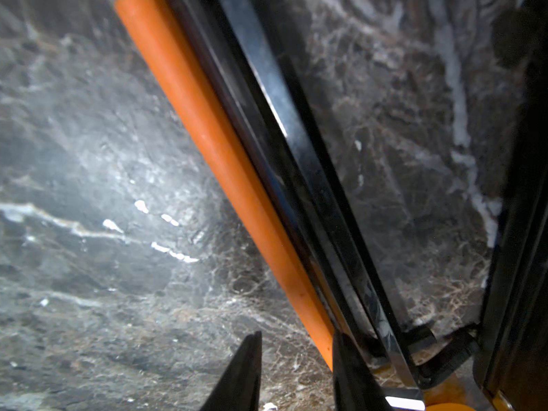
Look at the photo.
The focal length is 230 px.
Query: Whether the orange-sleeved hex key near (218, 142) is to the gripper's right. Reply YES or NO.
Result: NO
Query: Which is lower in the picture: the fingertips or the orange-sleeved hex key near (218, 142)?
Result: the fingertips
